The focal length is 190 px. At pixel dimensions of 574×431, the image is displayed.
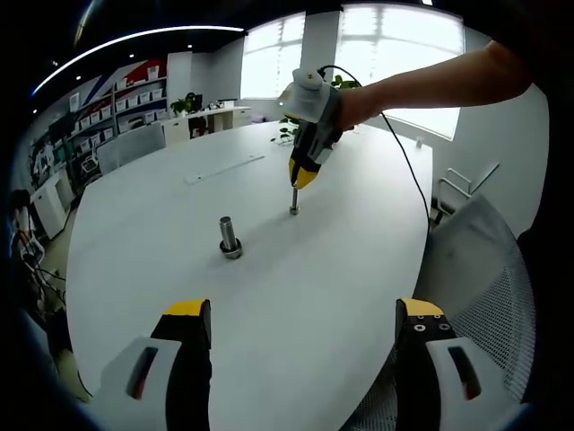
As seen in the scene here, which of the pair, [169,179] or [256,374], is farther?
[169,179]

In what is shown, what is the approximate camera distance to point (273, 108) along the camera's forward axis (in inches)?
123.41

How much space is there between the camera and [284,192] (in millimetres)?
454

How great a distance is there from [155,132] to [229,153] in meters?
0.612

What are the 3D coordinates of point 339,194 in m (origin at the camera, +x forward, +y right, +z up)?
(0.465, 0.106, 0.064)

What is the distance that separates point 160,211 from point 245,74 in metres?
4.205

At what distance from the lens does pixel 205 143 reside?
2.714ft

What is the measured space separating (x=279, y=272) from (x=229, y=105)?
13.363 ft

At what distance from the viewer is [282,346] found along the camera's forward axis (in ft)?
0.593

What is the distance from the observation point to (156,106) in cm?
285.9

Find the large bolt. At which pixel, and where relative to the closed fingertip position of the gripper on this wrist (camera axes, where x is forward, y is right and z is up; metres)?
(230, 238), offset (0.146, -0.100, 0.032)

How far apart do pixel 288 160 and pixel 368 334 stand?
579 mm

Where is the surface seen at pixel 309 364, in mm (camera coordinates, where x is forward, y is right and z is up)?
(164, 14, -158)

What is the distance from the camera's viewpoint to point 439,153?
177.8 cm

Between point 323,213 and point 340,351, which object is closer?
point 340,351

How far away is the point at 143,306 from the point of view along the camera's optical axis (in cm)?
18.4

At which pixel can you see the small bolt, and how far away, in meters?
[294, 206], 0.376 meters

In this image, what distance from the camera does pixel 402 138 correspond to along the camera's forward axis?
1.427m
